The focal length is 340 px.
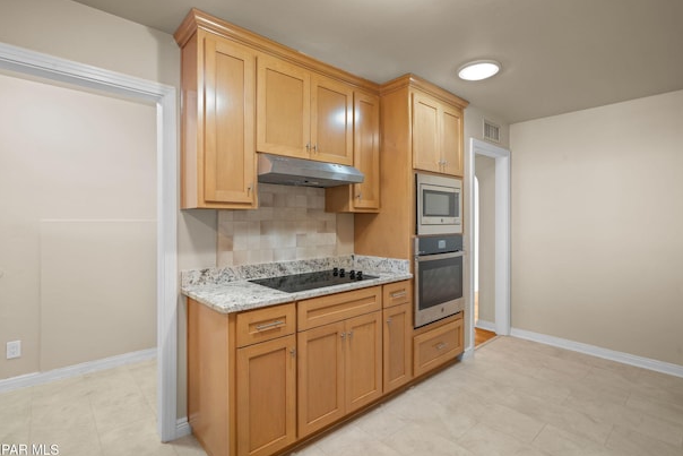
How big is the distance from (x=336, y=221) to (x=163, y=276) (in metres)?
1.43

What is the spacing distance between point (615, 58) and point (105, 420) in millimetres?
4322

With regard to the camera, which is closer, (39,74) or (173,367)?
(39,74)

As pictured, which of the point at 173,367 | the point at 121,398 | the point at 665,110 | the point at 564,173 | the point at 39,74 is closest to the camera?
the point at 39,74

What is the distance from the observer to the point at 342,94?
101 inches

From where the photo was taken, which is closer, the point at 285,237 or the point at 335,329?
the point at 335,329

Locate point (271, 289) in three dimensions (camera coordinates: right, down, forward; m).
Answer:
(-0.42, 0.37, 2.06)

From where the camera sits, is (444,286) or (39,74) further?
(444,286)

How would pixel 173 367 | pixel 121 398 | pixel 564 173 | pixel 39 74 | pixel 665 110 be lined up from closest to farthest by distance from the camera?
pixel 39 74 → pixel 173 367 → pixel 121 398 → pixel 665 110 → pixel 564 173

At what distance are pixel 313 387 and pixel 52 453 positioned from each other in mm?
1529

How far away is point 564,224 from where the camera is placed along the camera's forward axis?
363cm

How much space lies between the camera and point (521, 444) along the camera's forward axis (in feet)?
6.70

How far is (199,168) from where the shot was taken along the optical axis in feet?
6.20

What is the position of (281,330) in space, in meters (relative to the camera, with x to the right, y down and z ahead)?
(-0.33, 0.56, 1.85)

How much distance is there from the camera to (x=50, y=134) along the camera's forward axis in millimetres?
2918

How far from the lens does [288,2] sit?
181 cm

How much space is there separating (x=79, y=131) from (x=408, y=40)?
2944 mm

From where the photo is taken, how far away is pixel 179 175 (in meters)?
2.07

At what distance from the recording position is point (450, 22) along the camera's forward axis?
199cm

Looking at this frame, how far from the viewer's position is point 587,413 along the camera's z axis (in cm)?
238

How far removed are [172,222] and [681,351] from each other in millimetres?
4261

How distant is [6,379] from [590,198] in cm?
542

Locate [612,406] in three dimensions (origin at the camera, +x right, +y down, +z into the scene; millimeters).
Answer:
(1980, 1307, 2471)
